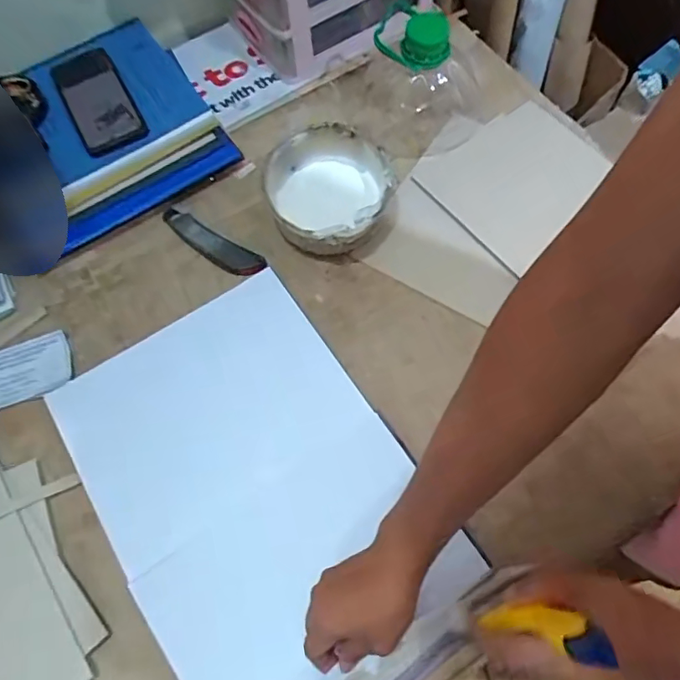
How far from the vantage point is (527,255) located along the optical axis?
2.455 feet

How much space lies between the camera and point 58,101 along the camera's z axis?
0.653 metres

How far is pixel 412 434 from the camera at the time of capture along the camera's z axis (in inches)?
21.51

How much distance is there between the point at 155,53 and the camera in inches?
28.01

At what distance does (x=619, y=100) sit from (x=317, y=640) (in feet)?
3.129

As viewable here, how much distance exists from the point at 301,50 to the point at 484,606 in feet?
2.297

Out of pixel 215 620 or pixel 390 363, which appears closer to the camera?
pixel 215 620

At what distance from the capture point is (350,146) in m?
0.615

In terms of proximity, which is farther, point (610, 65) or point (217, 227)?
point (610, 65)

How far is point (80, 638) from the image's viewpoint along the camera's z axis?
0.468 m

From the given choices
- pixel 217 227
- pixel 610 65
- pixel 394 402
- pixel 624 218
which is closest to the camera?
pixel 624 218

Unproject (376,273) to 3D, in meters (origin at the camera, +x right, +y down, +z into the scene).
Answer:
(0.043, -0.079, 0.620)

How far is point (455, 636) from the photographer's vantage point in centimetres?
46.6

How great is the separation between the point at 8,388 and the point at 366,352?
39.0cm

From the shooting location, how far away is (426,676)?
1.503 feet

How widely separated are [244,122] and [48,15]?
0.332 metres

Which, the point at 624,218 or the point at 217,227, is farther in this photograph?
the point at 217,227

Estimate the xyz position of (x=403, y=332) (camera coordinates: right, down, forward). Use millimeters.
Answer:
(71, -9, 589)

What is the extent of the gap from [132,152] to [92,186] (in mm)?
64

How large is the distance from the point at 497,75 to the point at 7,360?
71.6 centimetres

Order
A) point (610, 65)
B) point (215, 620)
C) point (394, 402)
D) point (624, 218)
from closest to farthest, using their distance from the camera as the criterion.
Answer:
point (624, 218) → point (215, 620) → point (394, 402) → point (610, 65)

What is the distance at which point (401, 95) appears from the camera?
70.8cm

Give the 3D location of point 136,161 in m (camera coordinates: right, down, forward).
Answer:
(-0.249, -0.218, 0.641)
